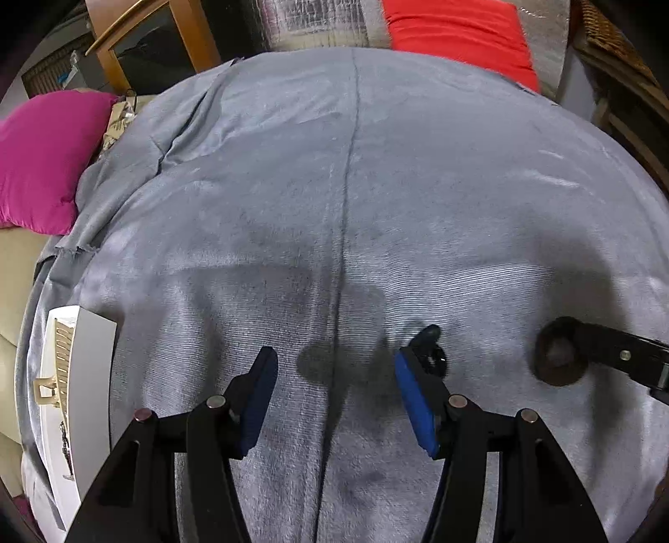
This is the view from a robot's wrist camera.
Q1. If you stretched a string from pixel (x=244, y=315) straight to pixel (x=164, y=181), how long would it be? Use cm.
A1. I get 26.6 cm.

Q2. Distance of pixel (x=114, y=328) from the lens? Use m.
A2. Depth: 0.149 m.

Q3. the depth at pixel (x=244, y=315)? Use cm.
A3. Approximately 15.2 cm.

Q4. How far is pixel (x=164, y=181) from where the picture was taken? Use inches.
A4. Its depth is about 10.7 in.

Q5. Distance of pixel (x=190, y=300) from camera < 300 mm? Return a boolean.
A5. True

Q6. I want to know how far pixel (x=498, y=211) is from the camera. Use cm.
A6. 16.4 cm, roughly.

